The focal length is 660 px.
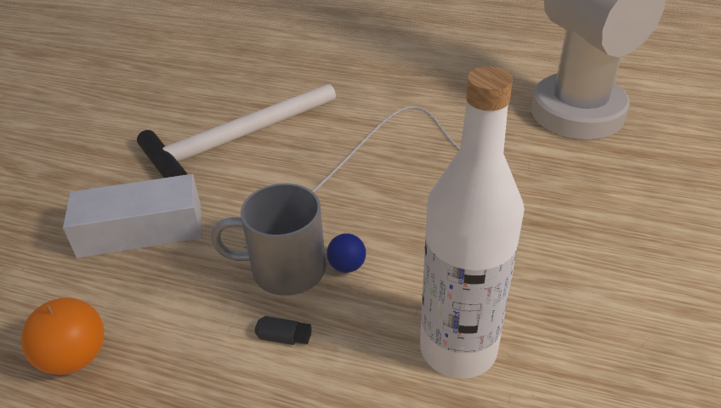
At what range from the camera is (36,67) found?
3.543ft

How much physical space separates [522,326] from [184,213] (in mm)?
386

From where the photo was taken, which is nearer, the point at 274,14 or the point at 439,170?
the point at 439,170

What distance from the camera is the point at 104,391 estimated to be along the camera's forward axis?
61.7 centimetres

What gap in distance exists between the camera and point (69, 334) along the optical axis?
59.6cm

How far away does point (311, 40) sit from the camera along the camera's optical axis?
1.123m

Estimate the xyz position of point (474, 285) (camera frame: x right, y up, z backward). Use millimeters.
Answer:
(92, -65, -529)

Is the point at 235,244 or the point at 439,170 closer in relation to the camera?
the point at 235,244

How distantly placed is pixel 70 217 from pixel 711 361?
0.677 metres

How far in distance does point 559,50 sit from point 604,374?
2.042 feet

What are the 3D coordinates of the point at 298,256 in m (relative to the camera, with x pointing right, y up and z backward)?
(-0.062, -0.053, -0.665)

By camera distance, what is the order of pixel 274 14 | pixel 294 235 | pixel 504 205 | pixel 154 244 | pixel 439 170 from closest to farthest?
pixel 504 205
pixel 294 235
pixel 154 244
pixel 439 170
pixel 274 14

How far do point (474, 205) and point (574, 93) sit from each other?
463 mm

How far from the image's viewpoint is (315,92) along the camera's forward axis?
3.123 ft

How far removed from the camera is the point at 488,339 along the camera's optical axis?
1.920ft

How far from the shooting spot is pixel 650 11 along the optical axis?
2.600ft

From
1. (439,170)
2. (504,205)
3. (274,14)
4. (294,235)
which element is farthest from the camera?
(274,14)

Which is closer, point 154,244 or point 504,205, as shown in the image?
point 504,205

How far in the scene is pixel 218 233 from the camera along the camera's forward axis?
68.4cm

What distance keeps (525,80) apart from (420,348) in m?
0.530

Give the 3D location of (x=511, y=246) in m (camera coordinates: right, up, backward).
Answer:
(0.119, -0.034, -0.515)

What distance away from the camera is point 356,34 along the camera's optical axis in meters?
1.135

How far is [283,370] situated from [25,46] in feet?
2.746
